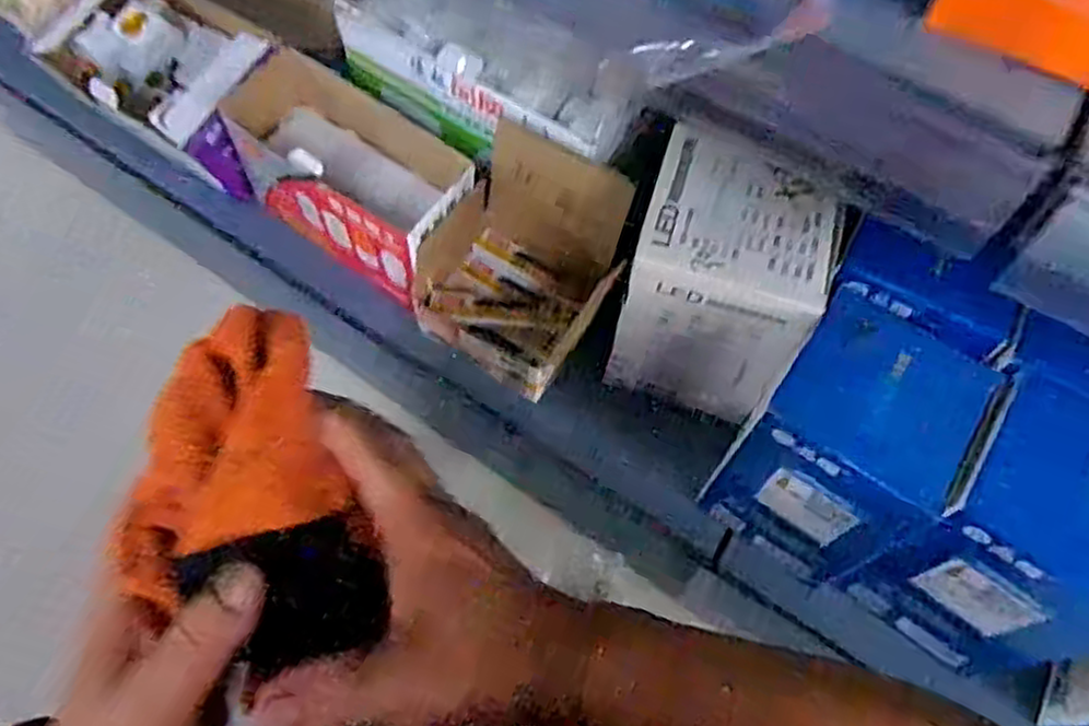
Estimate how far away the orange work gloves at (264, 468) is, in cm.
27.5
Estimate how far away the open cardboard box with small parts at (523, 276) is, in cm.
63.8
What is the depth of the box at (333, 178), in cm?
67.7
